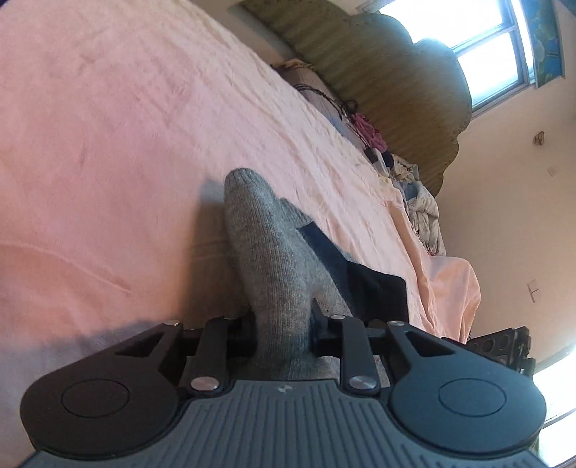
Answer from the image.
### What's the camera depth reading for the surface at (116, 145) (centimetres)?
12.7 centimeters

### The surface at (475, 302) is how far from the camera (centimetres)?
73.1 centimeters

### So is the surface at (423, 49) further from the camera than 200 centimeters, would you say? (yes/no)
no

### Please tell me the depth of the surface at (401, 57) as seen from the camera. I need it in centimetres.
103.2 centimeters

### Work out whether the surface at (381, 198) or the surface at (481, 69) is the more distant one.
the surface at (481, 69)

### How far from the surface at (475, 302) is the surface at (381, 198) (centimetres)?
53.5 centimeters

